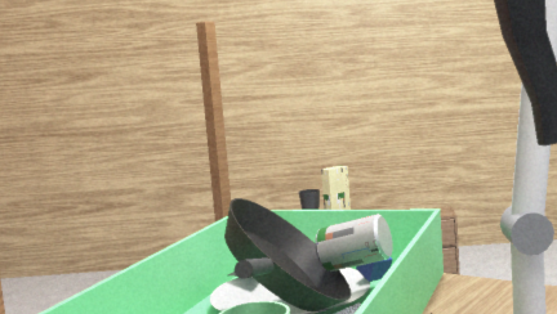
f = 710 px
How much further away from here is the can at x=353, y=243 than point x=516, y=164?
23.2 cm

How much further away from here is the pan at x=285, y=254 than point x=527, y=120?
34.8 cm

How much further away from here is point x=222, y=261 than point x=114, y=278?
29.7 cm

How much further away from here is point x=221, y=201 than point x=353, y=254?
124.8 cm

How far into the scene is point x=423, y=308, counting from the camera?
111.2 cm

